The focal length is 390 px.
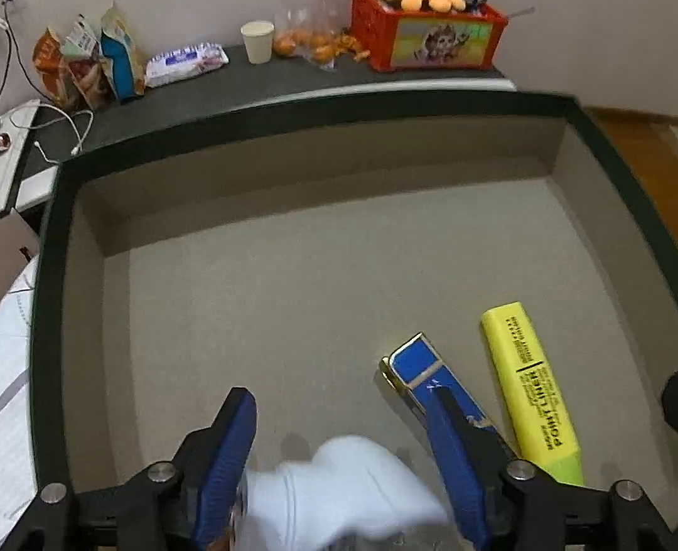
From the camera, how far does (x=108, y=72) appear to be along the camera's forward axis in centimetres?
65.0

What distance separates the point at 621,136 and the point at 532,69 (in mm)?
753

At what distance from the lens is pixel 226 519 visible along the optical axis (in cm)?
7.5

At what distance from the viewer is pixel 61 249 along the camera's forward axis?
0.439ft

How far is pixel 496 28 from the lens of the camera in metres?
0.736

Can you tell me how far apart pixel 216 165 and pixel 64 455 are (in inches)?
5.61

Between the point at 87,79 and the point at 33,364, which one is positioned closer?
the point at 33,364

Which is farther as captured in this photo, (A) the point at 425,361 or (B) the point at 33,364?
(A) the point at 425,361

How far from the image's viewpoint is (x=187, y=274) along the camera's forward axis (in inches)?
6.98

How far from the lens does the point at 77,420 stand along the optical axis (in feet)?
0.383

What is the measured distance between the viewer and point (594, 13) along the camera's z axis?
0.936 metres

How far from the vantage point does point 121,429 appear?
0.460 feet

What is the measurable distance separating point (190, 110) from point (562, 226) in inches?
28.84

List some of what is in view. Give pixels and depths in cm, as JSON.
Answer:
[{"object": "blue box", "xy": [419, 370], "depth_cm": 14.4}, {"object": "yellow highlighter", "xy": [532, 392], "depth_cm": 14.3}, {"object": "large dark-rimmed tray", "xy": [52, 285], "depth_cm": 12.3}]

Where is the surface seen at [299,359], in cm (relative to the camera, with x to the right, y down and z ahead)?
(-1.7, 3.6, 16.1)

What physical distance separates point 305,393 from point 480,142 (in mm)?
165

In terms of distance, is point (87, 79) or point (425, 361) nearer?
point (425, 361)

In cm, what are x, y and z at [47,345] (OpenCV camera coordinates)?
(-10.7, 2.4, 11.1)
